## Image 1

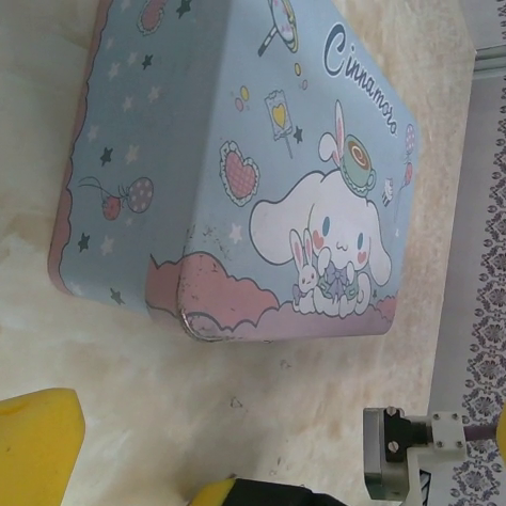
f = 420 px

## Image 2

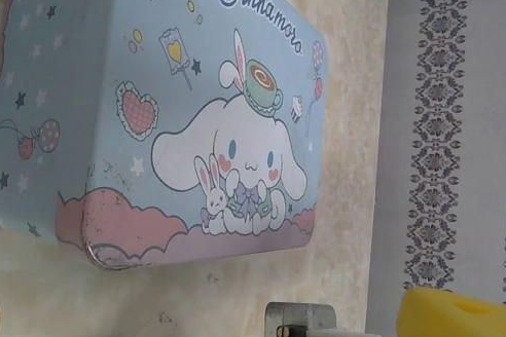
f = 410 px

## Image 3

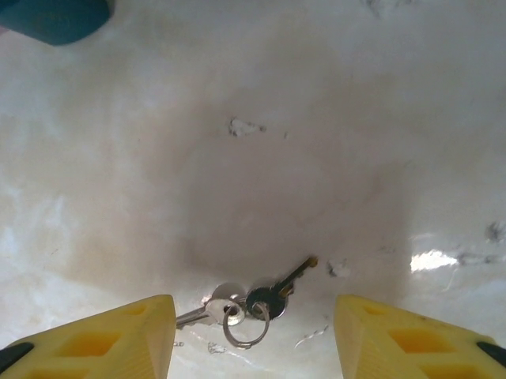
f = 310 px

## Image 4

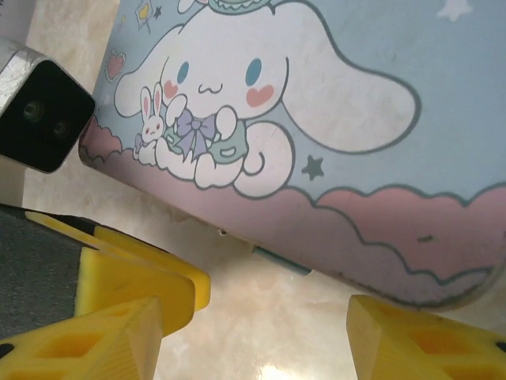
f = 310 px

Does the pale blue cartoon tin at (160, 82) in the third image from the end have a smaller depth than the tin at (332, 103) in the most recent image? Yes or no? no
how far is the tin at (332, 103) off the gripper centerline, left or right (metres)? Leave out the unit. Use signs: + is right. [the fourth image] +0.018
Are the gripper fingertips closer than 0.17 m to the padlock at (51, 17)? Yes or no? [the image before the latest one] yes
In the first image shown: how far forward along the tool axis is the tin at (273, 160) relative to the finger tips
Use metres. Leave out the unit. 0.070
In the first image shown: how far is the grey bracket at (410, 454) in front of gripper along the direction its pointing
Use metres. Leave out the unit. 0.082
